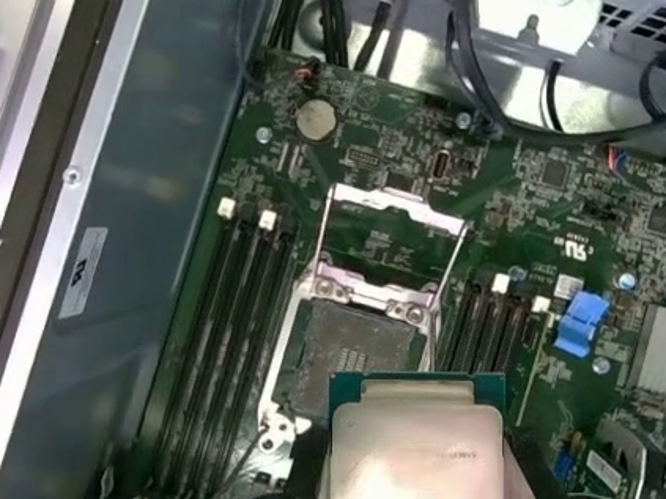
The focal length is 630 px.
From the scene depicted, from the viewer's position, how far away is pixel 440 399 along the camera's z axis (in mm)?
161

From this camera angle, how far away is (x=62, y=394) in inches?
8.71

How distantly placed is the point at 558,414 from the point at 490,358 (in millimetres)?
46

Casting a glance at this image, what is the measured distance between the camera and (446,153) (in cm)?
29.7

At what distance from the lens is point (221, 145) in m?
0.31

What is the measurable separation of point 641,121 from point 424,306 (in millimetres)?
153

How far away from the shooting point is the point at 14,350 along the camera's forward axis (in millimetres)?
168

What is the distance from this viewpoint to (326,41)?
0.32 m

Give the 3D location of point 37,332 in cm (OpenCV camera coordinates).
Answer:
(-7.6, 2.1, 16.8)

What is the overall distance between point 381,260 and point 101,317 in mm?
134

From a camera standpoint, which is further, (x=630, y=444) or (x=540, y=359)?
(x=540, y=359)

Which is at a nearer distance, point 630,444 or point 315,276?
point 630,444

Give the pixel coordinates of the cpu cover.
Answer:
(381, 205)

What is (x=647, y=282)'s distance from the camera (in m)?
0.30

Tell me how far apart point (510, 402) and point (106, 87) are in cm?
23.5

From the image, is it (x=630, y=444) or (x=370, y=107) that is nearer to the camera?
(x=630, y=444)

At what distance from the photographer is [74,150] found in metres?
0.17

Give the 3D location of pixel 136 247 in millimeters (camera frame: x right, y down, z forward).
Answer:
(-76, -1, 248)
